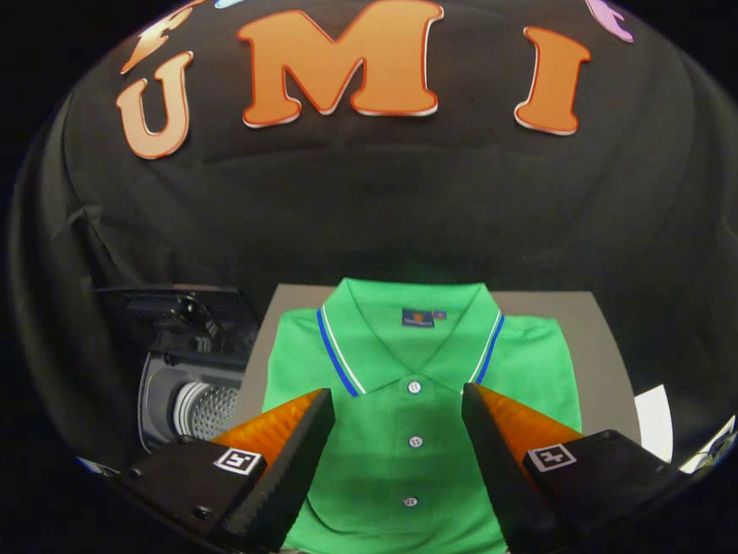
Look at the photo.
Pick the nearer of the grey table @ x=595, y=339 and the washing machine @ x=185, y=372. Return JSON.
=> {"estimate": "grey table"}
Please report the distance between the lens and the point at x=398, y=147. Give it in cm. Return JSON.
=> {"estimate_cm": 48.3}
Does the point at x=587, y=298 appear deeper in the image than the point at x=562, y=236? Return JSON.
=> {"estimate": false}
Which has the larger depth value, the point at x=395, y=453 or the point at x=342, y=274? Return JSON.
=> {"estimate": "point at x=342, y=274"}
How far does the camera sit from the point at x=315, y=344? Give it in cm. Return JSON.
=> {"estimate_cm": 23.7}
